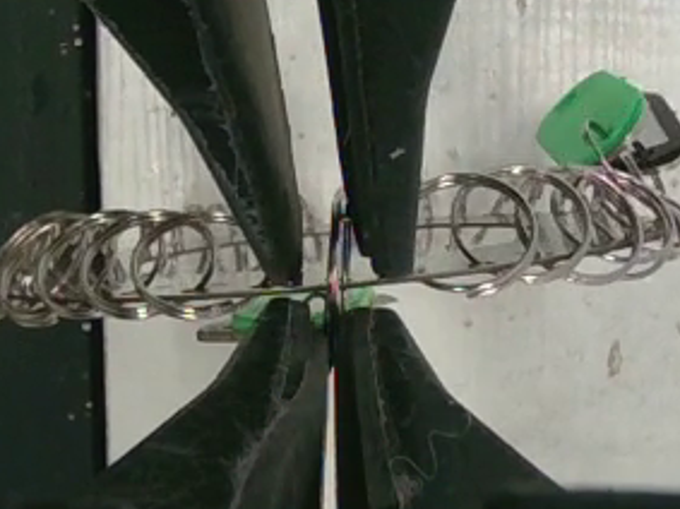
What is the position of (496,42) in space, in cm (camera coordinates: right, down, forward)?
(4.7, -6.3, 30.7)

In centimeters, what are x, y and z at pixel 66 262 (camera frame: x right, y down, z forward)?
(-4.5, 0.1, 17.2)

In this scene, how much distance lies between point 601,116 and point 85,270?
0.186 meters

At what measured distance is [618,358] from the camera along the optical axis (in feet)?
1.043

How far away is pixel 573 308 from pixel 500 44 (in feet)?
0.270

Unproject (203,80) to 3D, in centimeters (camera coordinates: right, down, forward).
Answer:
(-1.6, -2.0, 12.1)

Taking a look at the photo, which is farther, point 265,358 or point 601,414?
point 601,414

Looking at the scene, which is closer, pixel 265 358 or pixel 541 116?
pixel 265 358

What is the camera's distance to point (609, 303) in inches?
12.40

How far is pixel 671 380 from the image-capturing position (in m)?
0.318

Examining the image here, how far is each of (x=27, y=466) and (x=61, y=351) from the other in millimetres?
39

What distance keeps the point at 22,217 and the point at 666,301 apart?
0.198 meters

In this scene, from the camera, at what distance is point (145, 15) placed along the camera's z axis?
113 mm

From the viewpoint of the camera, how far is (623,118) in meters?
0.303

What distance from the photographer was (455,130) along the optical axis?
312 mm

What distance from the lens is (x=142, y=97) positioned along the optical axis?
0.316 meters

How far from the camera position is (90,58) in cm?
31.6

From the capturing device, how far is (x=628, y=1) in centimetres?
30.4

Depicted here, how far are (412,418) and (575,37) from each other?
231 mm

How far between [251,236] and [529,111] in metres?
0.184

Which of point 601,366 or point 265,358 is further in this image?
point 601,366
